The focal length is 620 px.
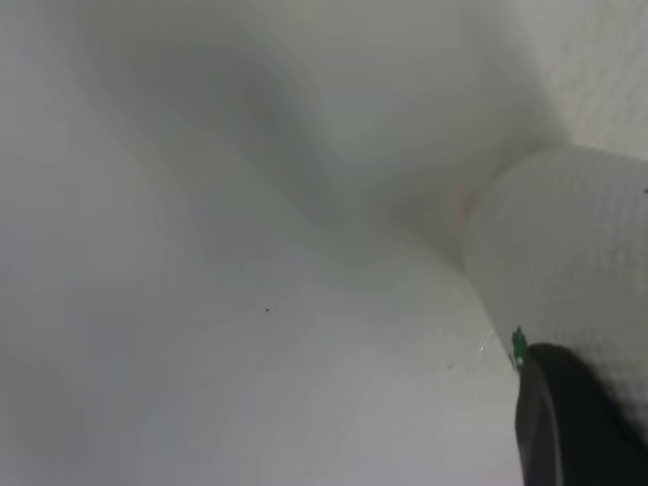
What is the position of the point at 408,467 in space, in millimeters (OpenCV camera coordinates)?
(32, 89, 255)

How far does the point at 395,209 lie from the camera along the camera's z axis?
228mm

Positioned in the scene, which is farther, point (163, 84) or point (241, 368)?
point (241, 368)

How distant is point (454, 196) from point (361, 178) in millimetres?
35

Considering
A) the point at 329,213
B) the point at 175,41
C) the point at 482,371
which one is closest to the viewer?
the point at 175,41

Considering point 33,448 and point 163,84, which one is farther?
point 33,448

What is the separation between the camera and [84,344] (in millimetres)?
222

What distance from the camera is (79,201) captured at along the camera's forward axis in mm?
211

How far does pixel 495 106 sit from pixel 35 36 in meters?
0.154

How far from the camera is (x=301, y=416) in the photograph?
0.794 ft

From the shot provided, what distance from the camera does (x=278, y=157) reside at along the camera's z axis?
218 mm

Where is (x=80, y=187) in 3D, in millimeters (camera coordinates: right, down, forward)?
(-84, -21, 210)

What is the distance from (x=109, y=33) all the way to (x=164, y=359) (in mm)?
113

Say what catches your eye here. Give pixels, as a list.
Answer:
- ribbed cup wall [567,243]

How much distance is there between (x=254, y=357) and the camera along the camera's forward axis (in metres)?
0.234

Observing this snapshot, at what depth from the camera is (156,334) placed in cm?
22.6

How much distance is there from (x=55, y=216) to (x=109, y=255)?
2.2 centimetres

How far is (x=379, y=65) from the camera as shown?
0.215 metres
